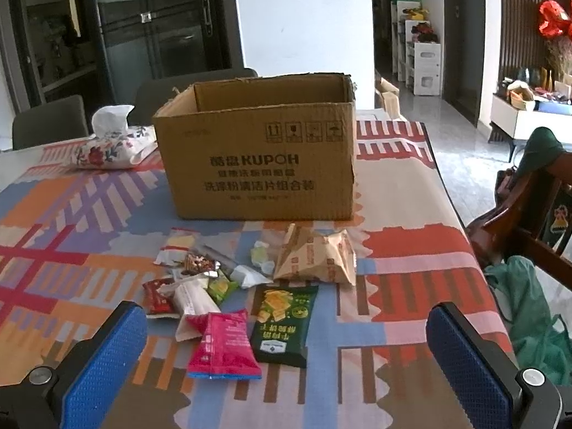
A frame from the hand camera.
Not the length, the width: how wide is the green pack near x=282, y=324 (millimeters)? That'd be about 45mm.
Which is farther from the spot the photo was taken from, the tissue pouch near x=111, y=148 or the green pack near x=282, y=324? The tissue pouch is farther.
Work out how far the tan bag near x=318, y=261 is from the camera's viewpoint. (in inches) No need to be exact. About 13in from the camera.
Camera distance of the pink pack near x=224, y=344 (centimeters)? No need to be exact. It's roughly 24cm from the lens.
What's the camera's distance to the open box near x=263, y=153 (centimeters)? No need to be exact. Roughly 37cm from the viewpoint.
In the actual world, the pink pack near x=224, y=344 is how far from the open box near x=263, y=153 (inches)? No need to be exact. ~8in
